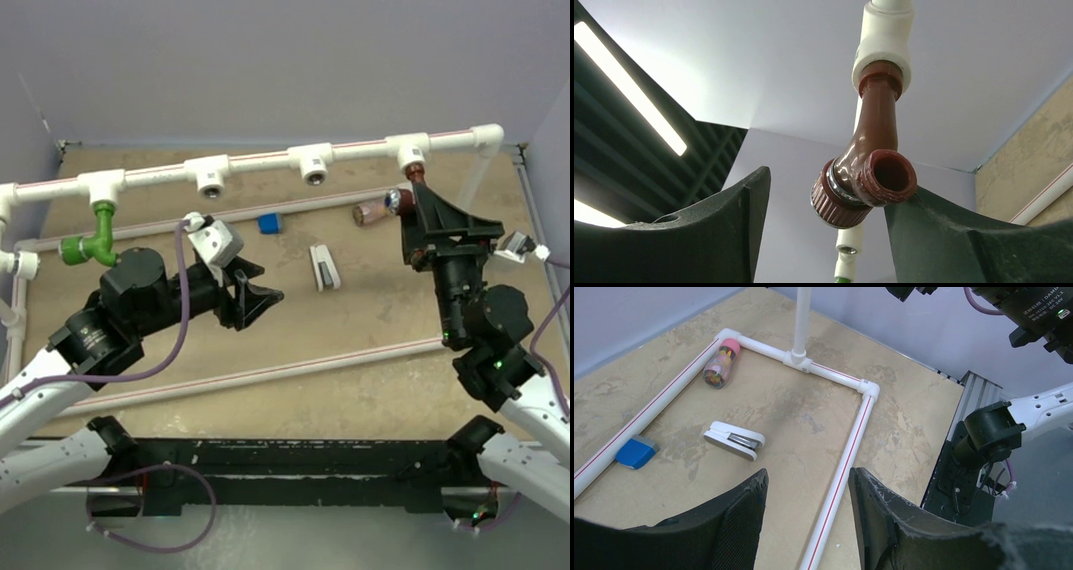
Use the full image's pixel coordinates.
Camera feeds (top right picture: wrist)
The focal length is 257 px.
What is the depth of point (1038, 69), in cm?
56.0
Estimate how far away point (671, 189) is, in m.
2.21
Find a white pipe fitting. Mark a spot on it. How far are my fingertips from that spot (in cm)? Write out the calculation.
Where the fingertips would meet: pixel (825, 171), depth ~ 15.0 cm
White pipe fitting: pixel (883, 41), depth ~ 15.4 cm
Forward = object depth - fingertip depth = 15.4 - 15.0 = 0.4 cm
Right of the fingertips ~ 3.5 cm
Down from the fingertips ~ -7.8 cm
Straight-line distance = sqrt(forward**2 + right**2 + down**2) = sqrt(0.4**2 + 3.5**2 + (-7.8)**2) = 8.6 cm
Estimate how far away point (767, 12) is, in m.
0.60
